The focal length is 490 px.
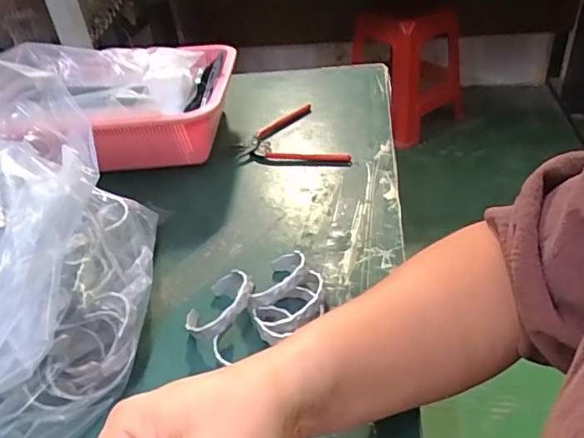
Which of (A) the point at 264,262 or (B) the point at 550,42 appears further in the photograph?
(B) the point at 550,42

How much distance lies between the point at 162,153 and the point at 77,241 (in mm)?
205

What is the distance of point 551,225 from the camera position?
27.5 cm

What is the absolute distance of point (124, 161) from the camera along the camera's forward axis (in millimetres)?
561

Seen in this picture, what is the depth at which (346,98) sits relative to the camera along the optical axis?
0.70 m

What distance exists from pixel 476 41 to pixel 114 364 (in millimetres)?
2044

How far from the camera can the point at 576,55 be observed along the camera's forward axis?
7.053ft

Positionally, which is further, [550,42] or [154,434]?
[550,42]

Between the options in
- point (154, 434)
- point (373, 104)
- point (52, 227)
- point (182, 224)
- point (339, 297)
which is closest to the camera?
point (154, 434)

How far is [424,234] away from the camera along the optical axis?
1.66 metres

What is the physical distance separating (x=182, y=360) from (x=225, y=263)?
10.2 centimetres

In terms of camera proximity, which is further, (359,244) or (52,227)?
(359,244)

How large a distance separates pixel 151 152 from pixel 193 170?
5.3 cm

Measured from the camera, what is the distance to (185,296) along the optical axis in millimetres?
423

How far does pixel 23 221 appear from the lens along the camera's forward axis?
334mm

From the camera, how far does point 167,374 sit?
0.37 meters

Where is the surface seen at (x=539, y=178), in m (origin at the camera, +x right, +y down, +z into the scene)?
(0.149, -0.025, 0.299)

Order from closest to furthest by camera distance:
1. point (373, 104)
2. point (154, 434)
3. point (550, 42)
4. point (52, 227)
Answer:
point (154, 434) → point (52, 227) → point (373, 104) → point (550, 42)

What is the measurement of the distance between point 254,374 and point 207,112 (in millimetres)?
357

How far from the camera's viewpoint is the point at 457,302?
29.4 cm

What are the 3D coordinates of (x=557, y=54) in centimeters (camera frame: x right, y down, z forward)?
(123.3, -76.2, 229.3)

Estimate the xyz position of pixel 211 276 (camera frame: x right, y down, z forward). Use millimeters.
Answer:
(-71, 51, 437)

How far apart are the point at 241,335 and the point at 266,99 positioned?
43.0cm
